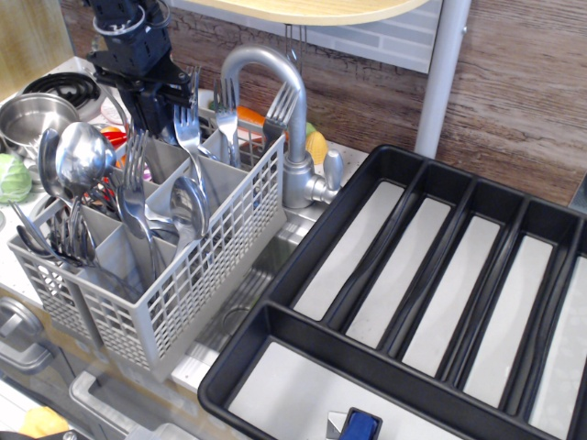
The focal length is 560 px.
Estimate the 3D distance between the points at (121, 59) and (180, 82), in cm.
5.2
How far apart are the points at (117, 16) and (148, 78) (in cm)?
5.6
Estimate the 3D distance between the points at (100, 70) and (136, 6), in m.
0.09
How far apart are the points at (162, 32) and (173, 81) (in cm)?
4.6
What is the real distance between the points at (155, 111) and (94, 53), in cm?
7.4
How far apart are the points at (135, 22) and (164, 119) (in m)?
0.10
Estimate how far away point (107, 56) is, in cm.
48.3
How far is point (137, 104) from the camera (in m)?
0.50
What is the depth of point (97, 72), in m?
0.50
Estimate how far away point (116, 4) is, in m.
0.41
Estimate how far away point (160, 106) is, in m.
0.48
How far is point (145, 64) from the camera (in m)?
0.46
